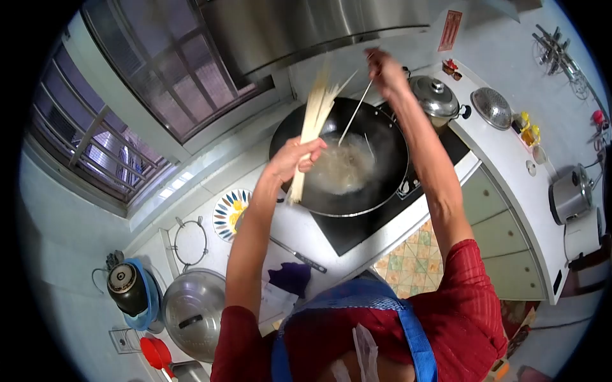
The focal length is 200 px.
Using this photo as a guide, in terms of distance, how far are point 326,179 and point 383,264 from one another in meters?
0.959

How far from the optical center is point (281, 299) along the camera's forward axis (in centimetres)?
53.6

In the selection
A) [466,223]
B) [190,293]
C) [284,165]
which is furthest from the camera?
[190,293]

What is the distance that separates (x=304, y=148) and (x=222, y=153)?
432 mm

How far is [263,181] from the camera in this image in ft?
1.168

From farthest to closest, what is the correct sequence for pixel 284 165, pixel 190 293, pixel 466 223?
pixel 190 293 → pixel 284 165 → pixel 466 223

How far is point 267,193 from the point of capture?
36.1cm

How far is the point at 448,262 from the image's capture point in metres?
0.223

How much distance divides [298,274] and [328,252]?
0.411ft

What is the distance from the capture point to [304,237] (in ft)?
2.167

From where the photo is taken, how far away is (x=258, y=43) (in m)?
0.648

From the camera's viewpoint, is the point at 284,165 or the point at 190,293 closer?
the point at 284,165

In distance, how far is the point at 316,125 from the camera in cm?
37.3

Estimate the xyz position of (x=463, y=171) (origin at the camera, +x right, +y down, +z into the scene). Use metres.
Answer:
(0.632, -0.079, 0.692)

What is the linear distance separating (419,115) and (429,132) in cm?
3.4

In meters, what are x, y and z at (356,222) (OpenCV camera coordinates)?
(0.153, 0.140, 0.816)

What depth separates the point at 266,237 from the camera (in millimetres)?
356

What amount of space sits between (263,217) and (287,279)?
0.352m

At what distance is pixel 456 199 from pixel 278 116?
24.76 inches

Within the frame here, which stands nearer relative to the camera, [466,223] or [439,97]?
[466,223]

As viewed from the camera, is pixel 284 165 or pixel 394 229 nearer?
pixel 284 165

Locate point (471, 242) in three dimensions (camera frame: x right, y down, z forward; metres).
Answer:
(0.216, 0.075, 0.211)

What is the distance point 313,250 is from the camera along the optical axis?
638mm
